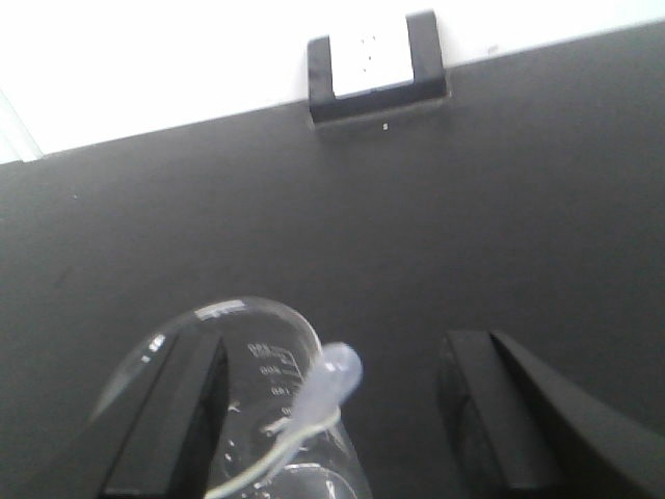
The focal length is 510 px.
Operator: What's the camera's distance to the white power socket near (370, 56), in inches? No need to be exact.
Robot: Roughly 22 inches.
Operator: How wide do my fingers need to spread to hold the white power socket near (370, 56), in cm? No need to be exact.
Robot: Roughly 9 centimeters.
